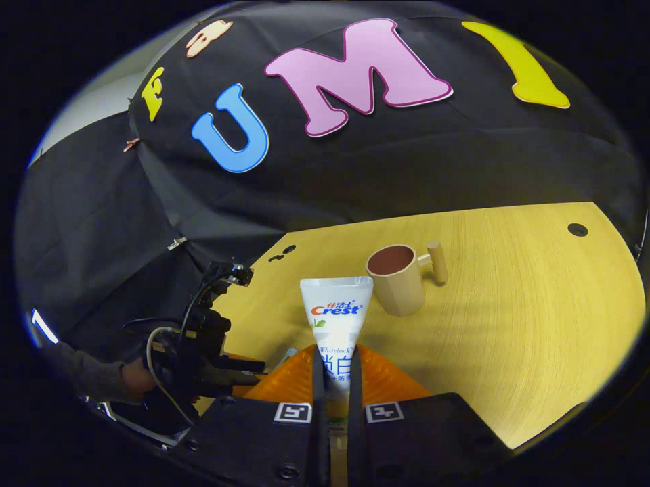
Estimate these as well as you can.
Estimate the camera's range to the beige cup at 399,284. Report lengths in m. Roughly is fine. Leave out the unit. 0.28
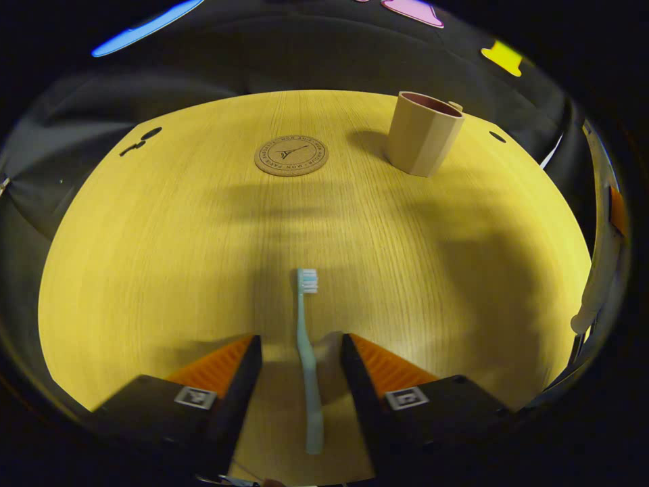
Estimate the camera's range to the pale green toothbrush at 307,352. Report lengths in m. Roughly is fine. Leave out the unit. 0.14
